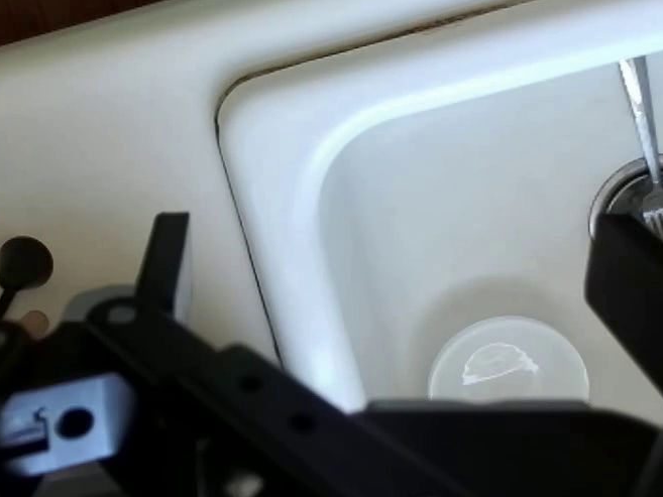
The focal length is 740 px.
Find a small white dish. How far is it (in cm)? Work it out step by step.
Location: (510, 361)
Endpoints: (435, 360), (581, 357)
Apparent span = √((581 - 435)² + (360 - 357)²) = 146 px
Physical span ≈ 12.8 cm
Depth = focal length × physical span / apparent span = 740 × 12.8 / 146 = 64.9 cm
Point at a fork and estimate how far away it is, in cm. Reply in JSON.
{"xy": [657, 203], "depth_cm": 64.4}
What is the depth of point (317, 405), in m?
0.09
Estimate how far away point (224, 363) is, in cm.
9.6
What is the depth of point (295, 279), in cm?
45.0
